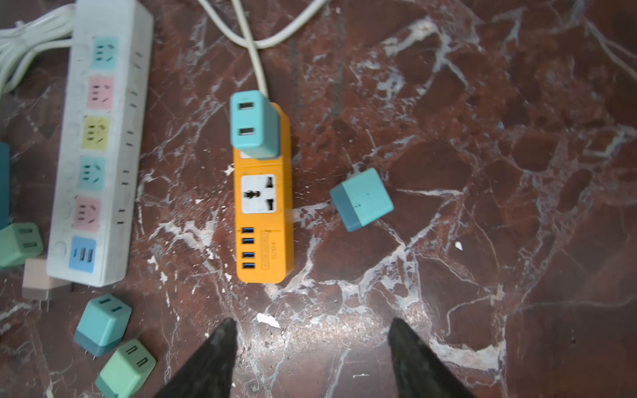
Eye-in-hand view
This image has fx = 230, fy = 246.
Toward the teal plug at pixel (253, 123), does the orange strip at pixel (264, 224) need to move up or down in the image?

up

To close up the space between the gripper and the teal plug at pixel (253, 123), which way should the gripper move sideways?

left

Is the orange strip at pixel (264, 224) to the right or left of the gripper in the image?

left

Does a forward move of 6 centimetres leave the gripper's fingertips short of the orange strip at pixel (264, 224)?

yes

